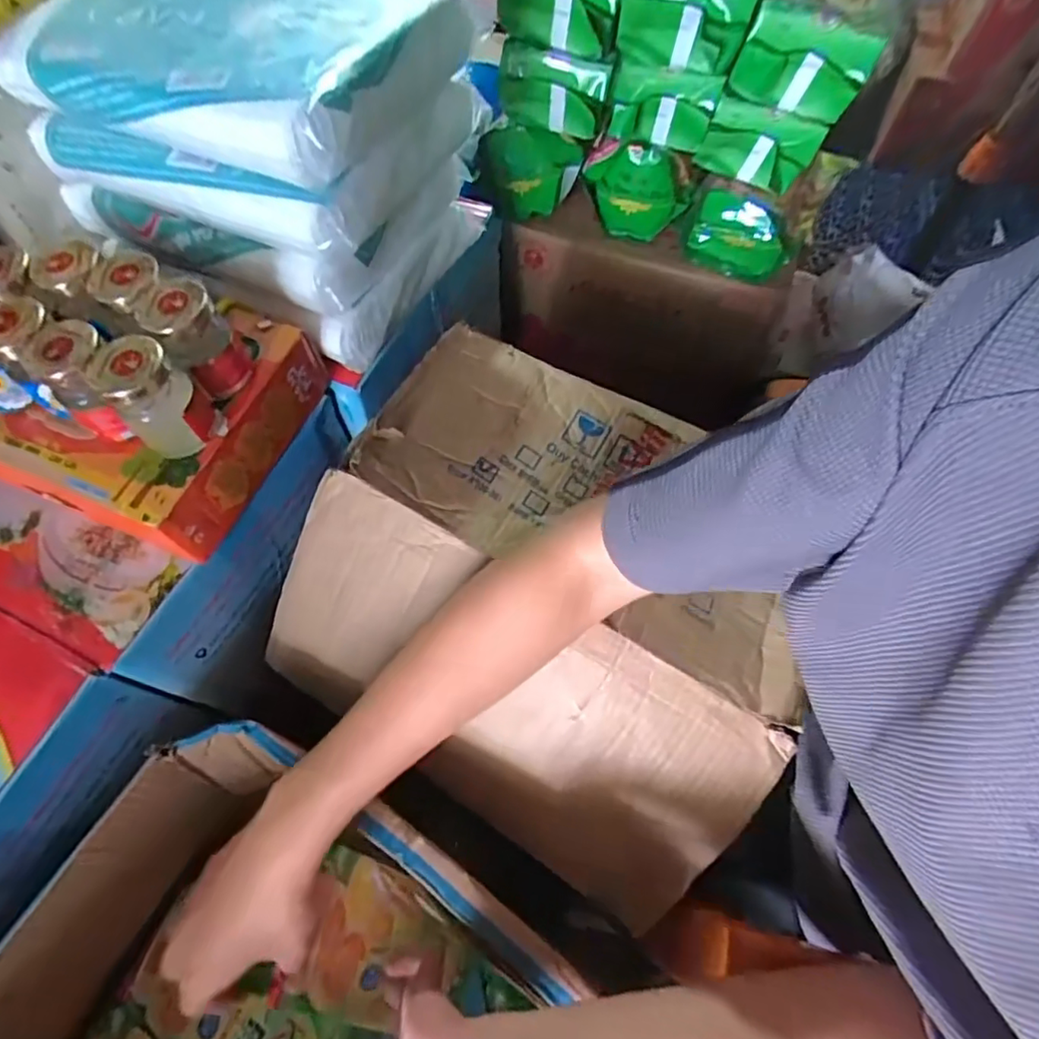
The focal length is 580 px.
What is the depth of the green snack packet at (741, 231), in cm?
64.5
